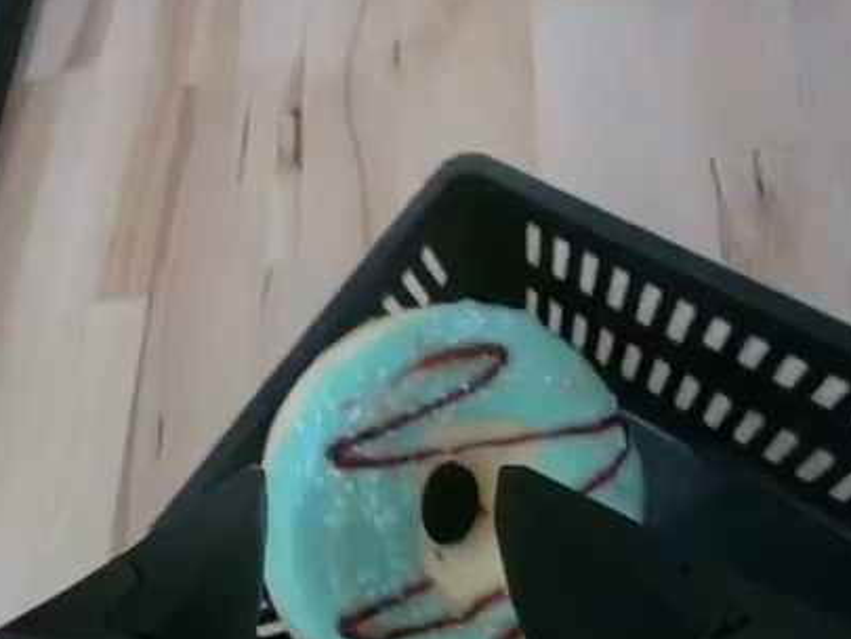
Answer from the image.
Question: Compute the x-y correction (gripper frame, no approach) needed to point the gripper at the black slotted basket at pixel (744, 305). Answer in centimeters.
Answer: Right by 6.3cm and up by 2.6cm.

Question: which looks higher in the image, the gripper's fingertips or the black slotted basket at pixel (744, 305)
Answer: The black slotted basket at pixel (744, 305).

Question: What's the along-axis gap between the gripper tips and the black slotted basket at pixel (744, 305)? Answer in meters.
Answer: ~0.020m.

